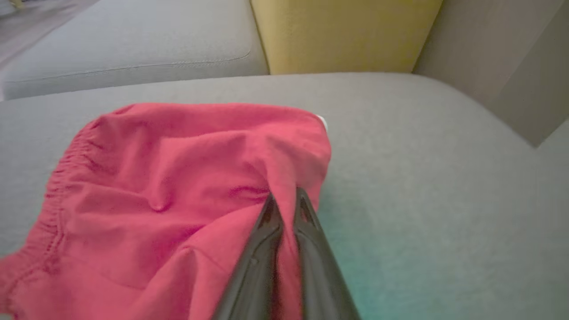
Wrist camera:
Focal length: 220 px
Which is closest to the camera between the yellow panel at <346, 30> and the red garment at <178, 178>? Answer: red garment
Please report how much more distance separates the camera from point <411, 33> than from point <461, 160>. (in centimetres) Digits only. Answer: 18.3
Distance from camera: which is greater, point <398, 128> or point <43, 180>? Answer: point <398, 128>
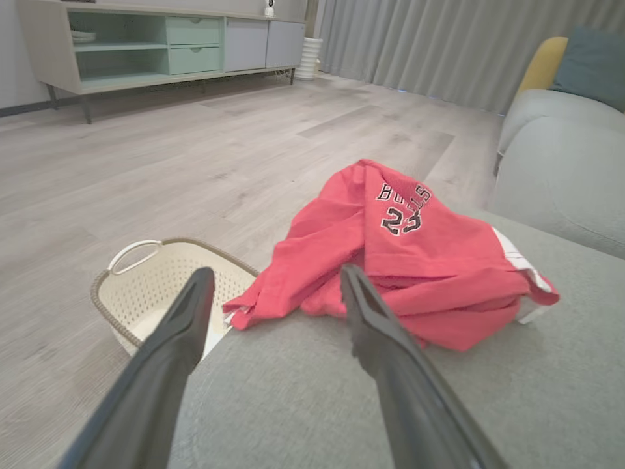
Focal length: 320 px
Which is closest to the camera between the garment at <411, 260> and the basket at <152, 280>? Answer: garment
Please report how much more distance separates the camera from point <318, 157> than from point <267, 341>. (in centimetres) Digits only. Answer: 130.1
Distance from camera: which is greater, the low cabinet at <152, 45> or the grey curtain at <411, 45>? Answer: grey curtain
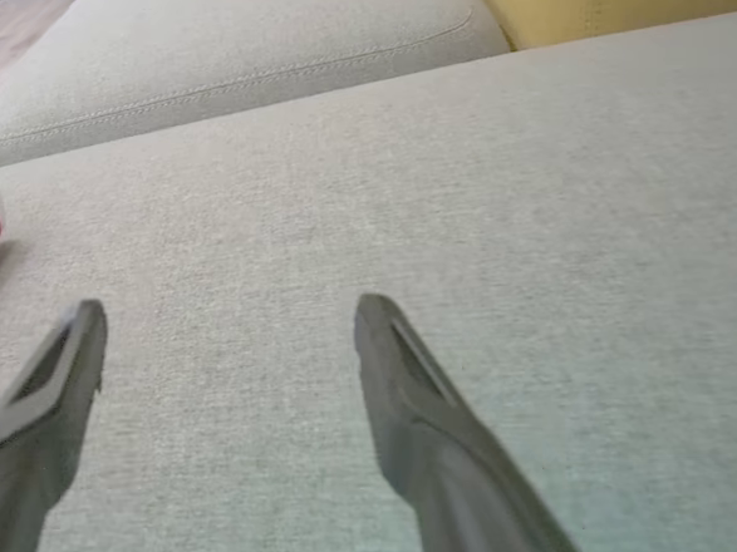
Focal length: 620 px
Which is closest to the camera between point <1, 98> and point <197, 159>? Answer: point <197, 159>
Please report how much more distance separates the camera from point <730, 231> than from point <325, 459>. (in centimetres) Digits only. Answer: 5.2
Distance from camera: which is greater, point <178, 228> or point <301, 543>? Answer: point <178, 228>
